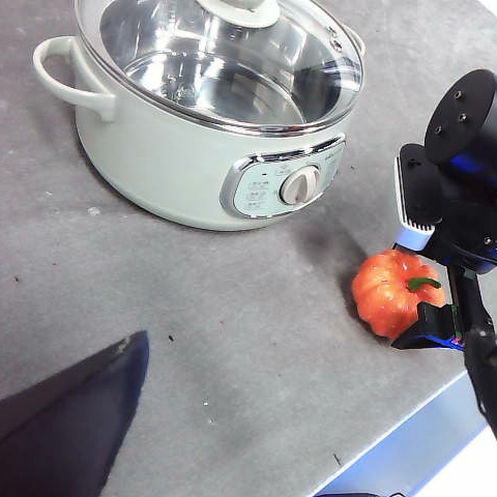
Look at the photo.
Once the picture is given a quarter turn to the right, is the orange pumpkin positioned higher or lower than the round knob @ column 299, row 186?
lower
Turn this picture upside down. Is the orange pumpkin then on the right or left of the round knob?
left
